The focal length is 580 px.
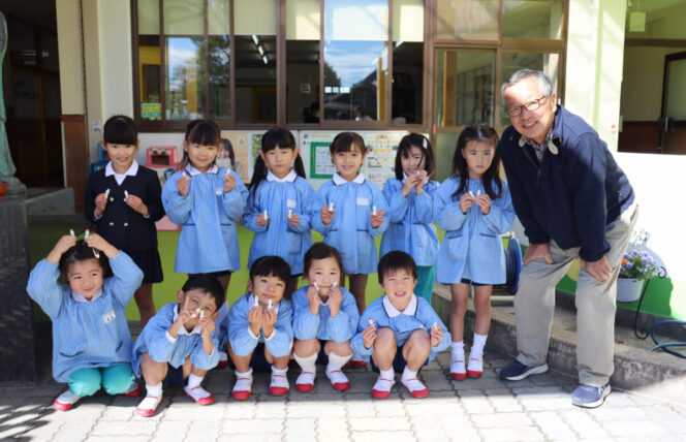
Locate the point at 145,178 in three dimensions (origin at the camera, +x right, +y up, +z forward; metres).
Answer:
(-1.17, 0.25, 3.45)

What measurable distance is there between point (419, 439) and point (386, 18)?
22.9 ft

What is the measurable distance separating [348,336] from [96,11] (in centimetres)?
666

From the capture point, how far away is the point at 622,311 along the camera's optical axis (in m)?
3.86

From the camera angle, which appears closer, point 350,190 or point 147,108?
point 350,190

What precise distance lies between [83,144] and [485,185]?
249 inches

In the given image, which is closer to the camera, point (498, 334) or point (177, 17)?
point (498, 334)

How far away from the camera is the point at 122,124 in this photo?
10.9ft

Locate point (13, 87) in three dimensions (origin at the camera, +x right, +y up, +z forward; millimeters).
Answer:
(-6513, 2648, 11578)

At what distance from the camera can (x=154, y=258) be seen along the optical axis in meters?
3.48

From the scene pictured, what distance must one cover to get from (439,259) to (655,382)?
125cm

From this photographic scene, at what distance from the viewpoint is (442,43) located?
27.5ft

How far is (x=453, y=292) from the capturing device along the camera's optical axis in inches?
132

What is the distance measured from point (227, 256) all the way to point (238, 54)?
580 centimetres

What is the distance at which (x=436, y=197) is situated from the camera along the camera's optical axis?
3.38 meters

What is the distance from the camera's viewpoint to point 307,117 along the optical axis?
884 centimetres

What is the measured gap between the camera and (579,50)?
28.2 ft

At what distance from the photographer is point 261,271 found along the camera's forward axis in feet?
9.86

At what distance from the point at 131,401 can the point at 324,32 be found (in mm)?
6518

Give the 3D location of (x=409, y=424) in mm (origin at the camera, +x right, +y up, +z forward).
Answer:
(305, -934, 2678)

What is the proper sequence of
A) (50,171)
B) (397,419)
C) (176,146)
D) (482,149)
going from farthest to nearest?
(50,171), (176,146), (482,149), (397,419)

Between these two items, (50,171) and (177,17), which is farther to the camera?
(50,171)

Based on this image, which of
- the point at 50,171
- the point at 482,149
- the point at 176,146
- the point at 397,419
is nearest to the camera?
the point at 397,419
